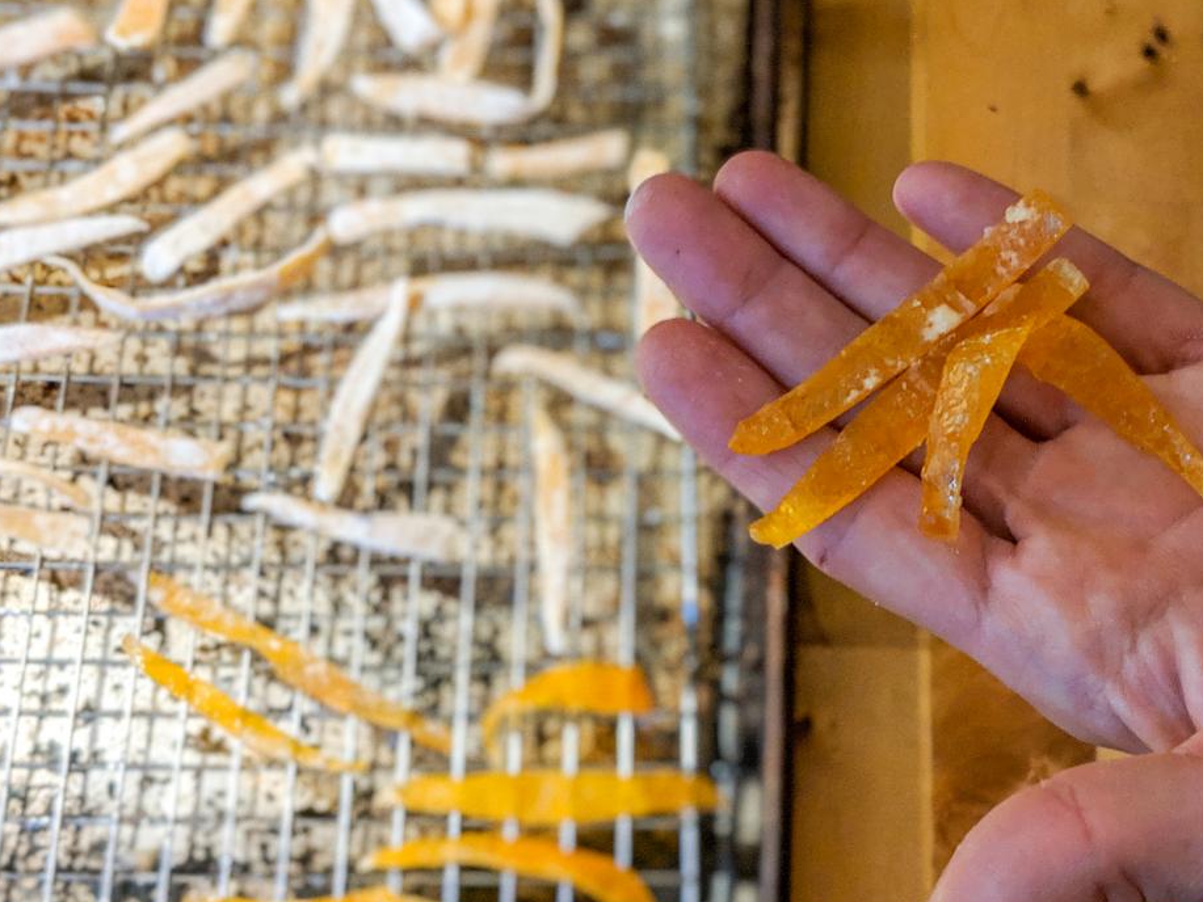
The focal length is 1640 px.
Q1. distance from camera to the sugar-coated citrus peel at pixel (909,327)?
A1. 262 mm

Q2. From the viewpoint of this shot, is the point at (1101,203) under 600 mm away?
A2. yep

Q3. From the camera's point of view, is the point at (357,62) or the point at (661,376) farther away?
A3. the point at (357,62)

